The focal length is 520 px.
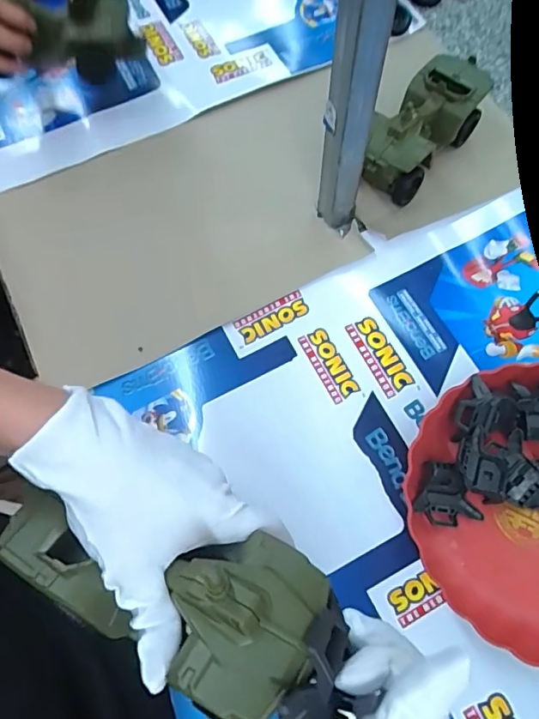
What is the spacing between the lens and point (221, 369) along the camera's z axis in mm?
536

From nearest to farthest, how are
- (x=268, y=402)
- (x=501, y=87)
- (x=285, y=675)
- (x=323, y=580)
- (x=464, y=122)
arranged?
(x=285, y=675), (x=323, y=580), (x=268, y=402), (x=464, y=122), (x=501, y=87)

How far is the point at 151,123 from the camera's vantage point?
68.8 centimetres

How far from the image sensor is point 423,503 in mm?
462

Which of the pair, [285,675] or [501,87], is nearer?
[285,675]

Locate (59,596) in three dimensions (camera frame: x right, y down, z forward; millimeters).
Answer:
(-105, 119, 262)

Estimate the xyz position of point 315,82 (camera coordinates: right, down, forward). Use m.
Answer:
(0.058, -0.350, 0.660)

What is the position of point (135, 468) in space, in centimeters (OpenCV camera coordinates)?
(-6.6, 5.3, 25.6)

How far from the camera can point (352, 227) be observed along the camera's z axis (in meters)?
0.584

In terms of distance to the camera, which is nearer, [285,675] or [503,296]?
[285,675]

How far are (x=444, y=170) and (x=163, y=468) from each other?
0.529 metres

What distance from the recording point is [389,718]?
203 mm

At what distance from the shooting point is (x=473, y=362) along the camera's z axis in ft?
1.755

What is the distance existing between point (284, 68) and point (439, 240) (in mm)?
308

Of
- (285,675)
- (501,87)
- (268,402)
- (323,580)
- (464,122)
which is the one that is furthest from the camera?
(501,87)

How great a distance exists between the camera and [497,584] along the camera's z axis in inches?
17.89

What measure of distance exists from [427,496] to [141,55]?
22.92 inches

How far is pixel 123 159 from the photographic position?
2.128ft

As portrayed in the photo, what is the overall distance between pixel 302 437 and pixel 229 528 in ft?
0.820

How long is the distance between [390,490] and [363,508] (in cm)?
3.1

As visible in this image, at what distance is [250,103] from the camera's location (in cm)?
66.0

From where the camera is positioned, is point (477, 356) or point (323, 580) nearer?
point (323, 580)

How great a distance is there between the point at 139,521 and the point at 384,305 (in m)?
0.380
